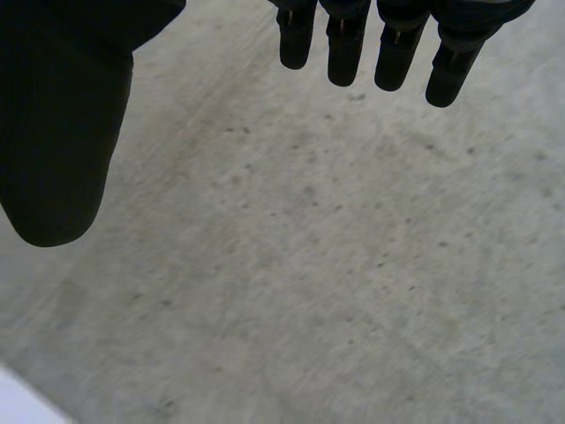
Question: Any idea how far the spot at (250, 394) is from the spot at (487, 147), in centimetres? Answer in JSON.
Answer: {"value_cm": 48.8}

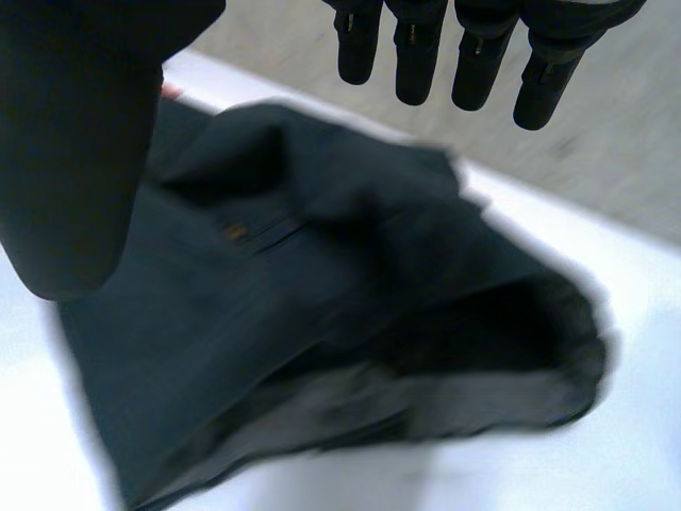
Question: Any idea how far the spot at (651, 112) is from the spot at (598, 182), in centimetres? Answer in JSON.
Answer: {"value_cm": 10.0}

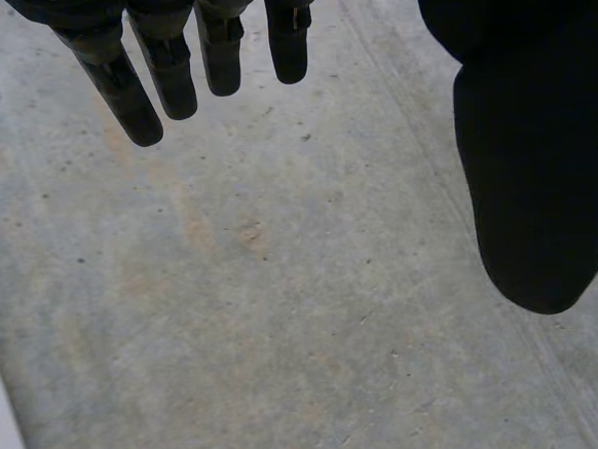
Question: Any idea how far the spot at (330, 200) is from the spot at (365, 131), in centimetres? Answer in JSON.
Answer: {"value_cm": 10.3}

